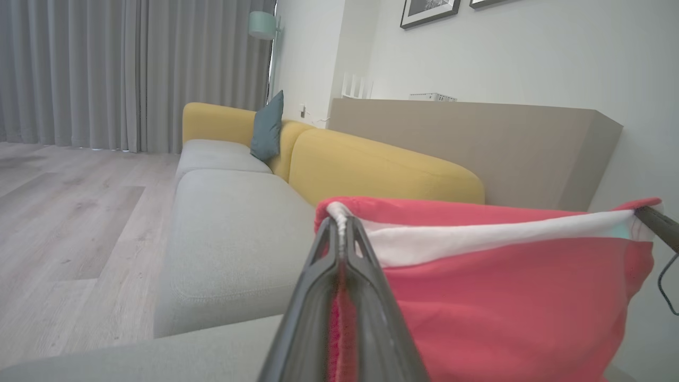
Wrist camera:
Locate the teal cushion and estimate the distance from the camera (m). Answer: (267, 127), 1.84m
